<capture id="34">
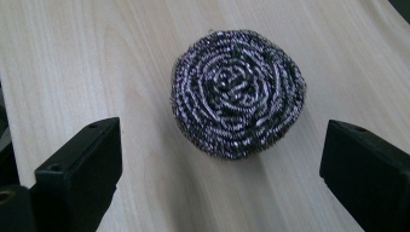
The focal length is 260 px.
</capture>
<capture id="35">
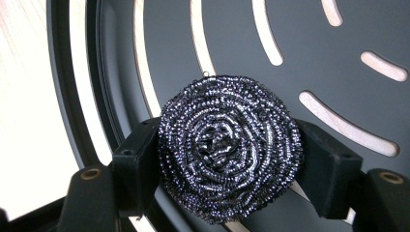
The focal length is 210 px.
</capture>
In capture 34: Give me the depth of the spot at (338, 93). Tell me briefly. 5.9 inches from the camera.
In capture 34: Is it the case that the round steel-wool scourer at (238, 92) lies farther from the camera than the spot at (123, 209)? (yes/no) No.
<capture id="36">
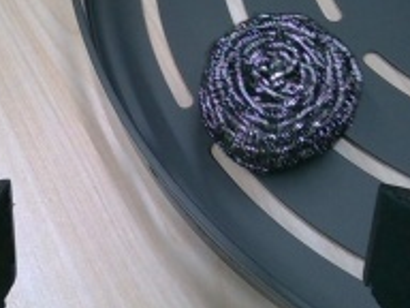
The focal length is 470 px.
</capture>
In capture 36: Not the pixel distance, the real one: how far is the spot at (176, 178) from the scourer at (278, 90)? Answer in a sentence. I get 2.3 inches.
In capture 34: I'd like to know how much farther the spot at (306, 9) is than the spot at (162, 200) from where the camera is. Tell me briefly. Looks like 1.0 inches.
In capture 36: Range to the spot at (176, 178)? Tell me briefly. Somewhere near 7.9 inches.
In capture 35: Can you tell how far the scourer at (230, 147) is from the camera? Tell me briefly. Somewhere near 2.7 inches.
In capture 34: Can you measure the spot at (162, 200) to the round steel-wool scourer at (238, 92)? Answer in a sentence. It's about 2.7 inches.
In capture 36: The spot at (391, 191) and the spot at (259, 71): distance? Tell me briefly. approx 3.4 inches
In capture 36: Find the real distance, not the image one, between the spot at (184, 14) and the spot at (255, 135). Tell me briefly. Straight line: 3.5 inches.
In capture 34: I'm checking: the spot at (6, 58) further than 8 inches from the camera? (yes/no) No.
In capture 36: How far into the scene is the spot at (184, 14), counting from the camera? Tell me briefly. Roughly 9.0 inches from the viewpoint.
